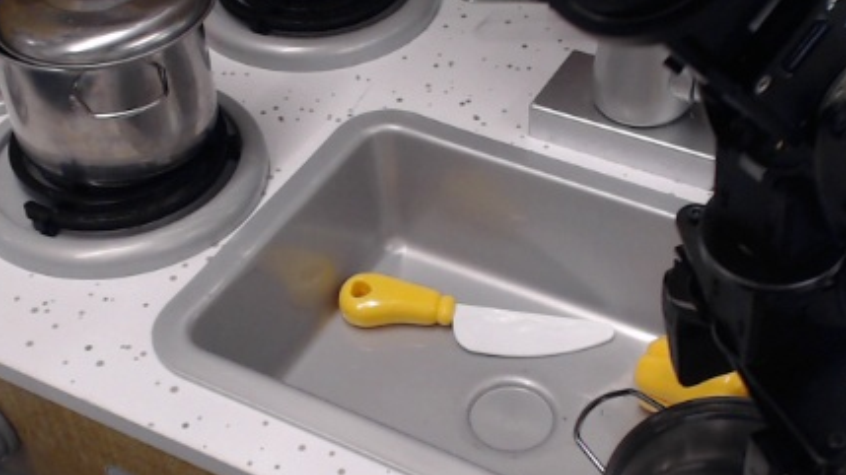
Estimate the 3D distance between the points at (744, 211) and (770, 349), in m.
0.05
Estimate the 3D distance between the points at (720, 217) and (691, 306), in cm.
7.1
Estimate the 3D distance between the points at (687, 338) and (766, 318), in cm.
7.4
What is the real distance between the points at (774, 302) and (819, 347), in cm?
3.7
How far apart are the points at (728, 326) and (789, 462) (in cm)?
4.3
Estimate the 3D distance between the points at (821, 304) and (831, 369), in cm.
2.5
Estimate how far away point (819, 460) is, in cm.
33.5
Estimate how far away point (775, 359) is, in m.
0.35
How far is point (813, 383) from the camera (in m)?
0.35
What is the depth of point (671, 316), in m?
0.41
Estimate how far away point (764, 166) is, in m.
0.30
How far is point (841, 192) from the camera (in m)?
0.28
